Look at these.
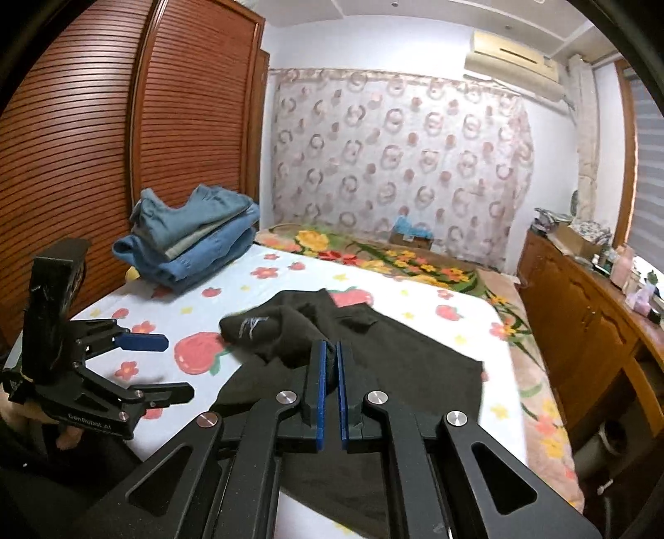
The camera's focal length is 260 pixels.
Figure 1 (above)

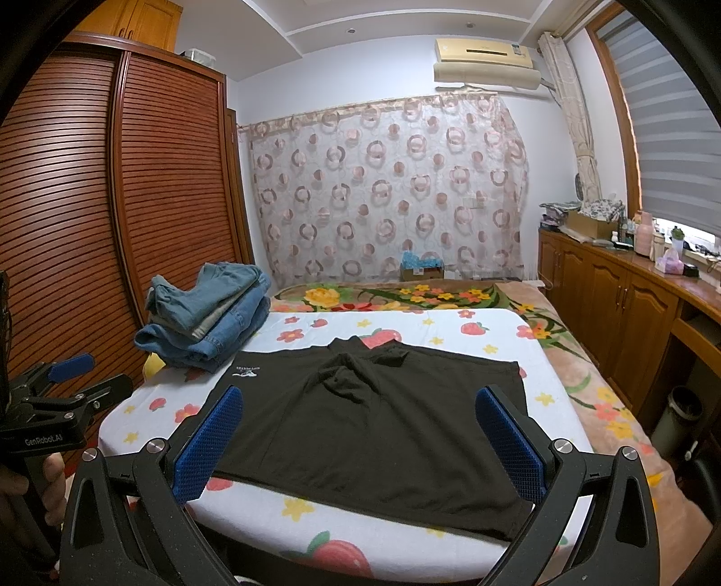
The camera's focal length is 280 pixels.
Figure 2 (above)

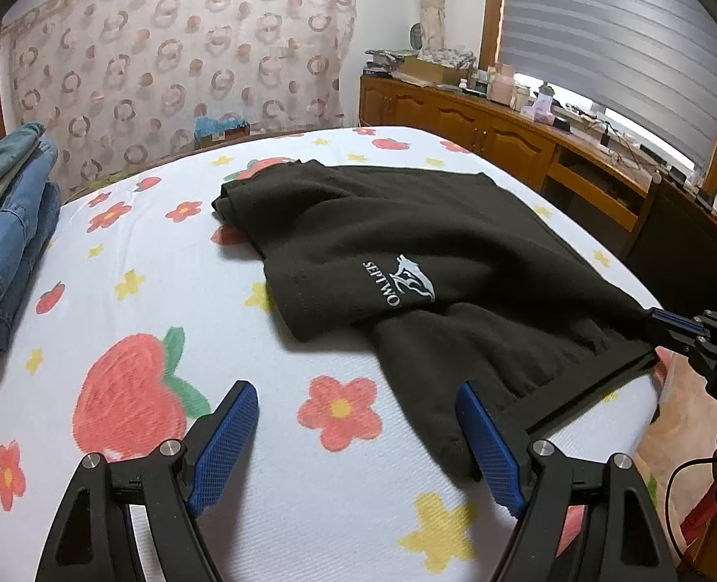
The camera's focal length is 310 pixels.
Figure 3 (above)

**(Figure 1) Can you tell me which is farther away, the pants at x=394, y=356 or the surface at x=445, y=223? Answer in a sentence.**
That's the surface at x=445, y=223.

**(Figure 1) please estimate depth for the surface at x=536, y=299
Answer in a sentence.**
The depth is 1.41 metres.

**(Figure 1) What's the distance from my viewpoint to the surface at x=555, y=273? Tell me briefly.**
Approximately 1.21 metres.

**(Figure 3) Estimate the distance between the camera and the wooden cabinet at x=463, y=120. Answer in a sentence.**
It's 1.29 metres away.

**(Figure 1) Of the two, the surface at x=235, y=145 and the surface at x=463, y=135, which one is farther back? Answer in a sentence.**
The surface at x=463, y=135 sits farther back.

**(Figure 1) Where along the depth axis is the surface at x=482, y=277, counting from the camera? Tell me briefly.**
Roughly 1.26 metres.

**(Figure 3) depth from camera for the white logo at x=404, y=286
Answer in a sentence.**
It's roughly 0.15 metres from the lens.

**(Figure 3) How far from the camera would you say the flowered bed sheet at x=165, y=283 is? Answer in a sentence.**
It's about 0.16 metres away.

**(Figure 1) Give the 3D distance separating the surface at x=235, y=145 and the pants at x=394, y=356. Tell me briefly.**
About 1.38 metres.

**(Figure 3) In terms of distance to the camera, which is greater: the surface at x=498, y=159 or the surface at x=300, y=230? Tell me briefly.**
Probably the surface at x=498, y=159.

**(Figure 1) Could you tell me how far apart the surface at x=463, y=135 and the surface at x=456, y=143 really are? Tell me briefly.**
Roughly 0.10 metres.

